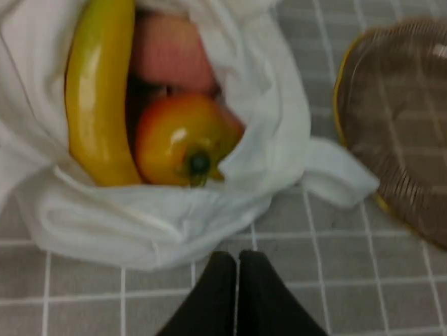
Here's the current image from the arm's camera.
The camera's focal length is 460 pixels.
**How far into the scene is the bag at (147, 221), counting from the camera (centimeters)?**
25.1 centimeters

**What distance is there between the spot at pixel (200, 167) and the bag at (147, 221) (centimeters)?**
4.4 centimeters

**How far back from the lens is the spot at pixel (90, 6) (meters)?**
0.258 meters

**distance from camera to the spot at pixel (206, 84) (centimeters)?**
29.9 centimeters

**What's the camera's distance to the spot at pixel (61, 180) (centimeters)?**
22.9 centimeters

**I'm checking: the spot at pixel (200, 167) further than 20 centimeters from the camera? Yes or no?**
yes

